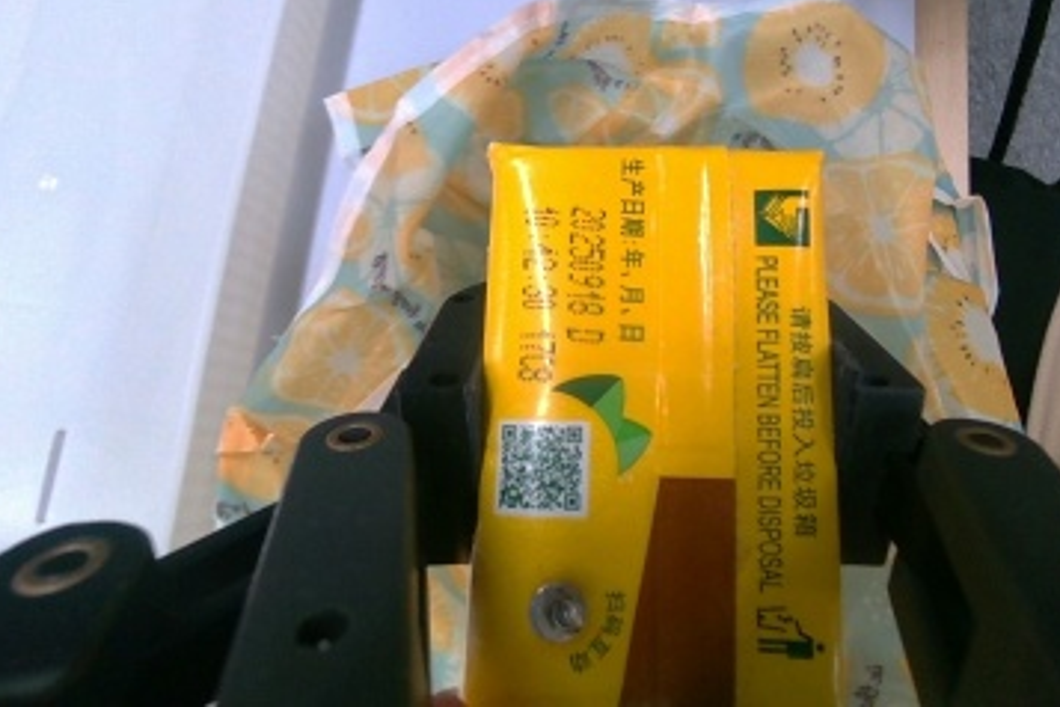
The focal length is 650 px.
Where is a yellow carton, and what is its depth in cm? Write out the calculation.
Position in the image: (651, 426)
Opposite edges: (485, 424), (832, 424)
Apparent size = 832 − 485 = 347 px
True size ≈ 4.5 cm
Depth = focal length × true size ÷ apparent size = 650 × 4.5 ÷ 347 = 8.4 cm
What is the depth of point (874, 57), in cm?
20.0
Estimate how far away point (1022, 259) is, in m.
0.38
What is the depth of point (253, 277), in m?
0.24
